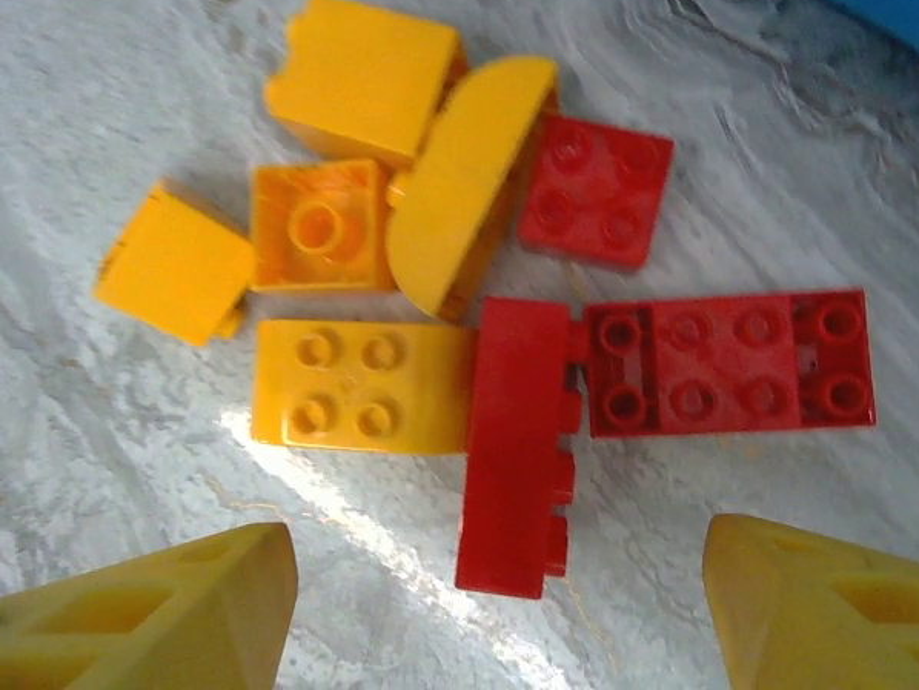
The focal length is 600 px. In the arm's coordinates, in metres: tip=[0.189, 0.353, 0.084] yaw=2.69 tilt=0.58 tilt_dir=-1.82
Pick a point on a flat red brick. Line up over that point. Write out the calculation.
Flat red brick: at (729, 360)
Going straight down, the gripper lands at: (521, 506)
Error right in the image ≈ 0.047 m
Error up in the image ≈ 0.031 m
Image right, in the arm's axes = (cos(yaw), sin(yaw)) = (cos(2.69), sin(2.69)) = (-0.900, 0.436)
Image up, in the arm's axes = (-sin(yaw), cos(yaw)) = (-0.436, -0.900)
Move = error right * image right + error up * image up = 0.047 * (-0.900, 0.436) + 0.031 * (-0.436, -0.900) = (-0.056, -0.007) m
Goal = tip + move = (0.189, 0.353) + (-0.056, -0.007) = (0.133, 0.346) m
Length of the move = sqrt((-0.056)^2 + (-0.007)^2) = 0.056 m
Lined up to begin with (within 0.02 m)? 0.056 >= 0.02, so no
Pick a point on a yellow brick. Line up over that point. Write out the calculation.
Yellow brick: at (361, 384)
Going straight down, the gripper lands at: (521, 506)
Error right in the image ≈ -0.040 m
Error up in the image ≈ 0.027 m
Image right, in the arm's axes = (cos(yaw), sin(yaw)) = (cos(2.69), sin(2.69)) = (-0.900, 0.436)
Image up, in the arm's axes = (-sin(yaw), cos(yaw)) = (-0.436, -0.900)
Move = error right * image right + error up * image up = -0.040 * (-0.900, 0.436) + 0.027 * (-0.436, -0.900) = (0.024, -0.042) m
Goal = tip + move = (0.189, 0.353) + (0.024, -0.042) = (0.213, 0.311) m
Length of the move = sqrt(0.024^2 + (-0.042)^2) = 0.048 m
Lined up to begin with (within 0.02 m)? 0.048 >= 0.02, so no
